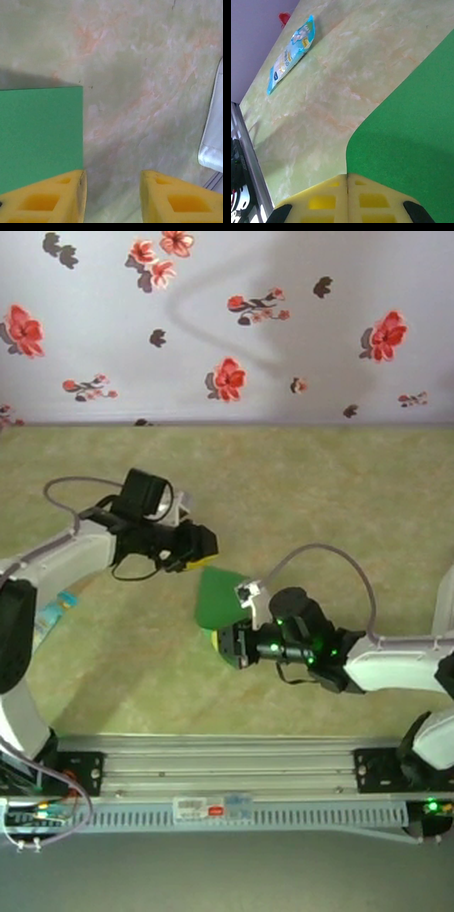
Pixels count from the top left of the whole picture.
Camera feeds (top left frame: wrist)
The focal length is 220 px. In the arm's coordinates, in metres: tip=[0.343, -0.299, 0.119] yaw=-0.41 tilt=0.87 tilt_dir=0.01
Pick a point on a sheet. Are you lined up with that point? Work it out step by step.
Sheet: at (27, 143)
Spot straight below the gripper: (23, 123)
Gap right in the picture ≈ 0.002 m
Gap up in the picture ≈ -0.015 m
Picture right, in the arm's axes = (cos(yaw), sin(yaw)) = (cos(-0.41), sin(-0.41)) = (0.917, -0.399)
Picture up, in the arm's axes = (-sin(yaw), cos(yaw)) = (0.399, 0.917)
Move = gap right · picture right + gap up · picture up = 0.002 · (0.917, -0.399) + (-0.015) · (0.399, 0.917) = (-0.004, -0.015) m
Target = tip + move = (0.343, -0.299) + (-0.004, -0.015) = (0.339, -0.314) m
Length of the move = √((-0.004)² + (-0.015)²) = 0.016 m
Lined up (within 0.02 m)? 0.016 < 0.02, so yes
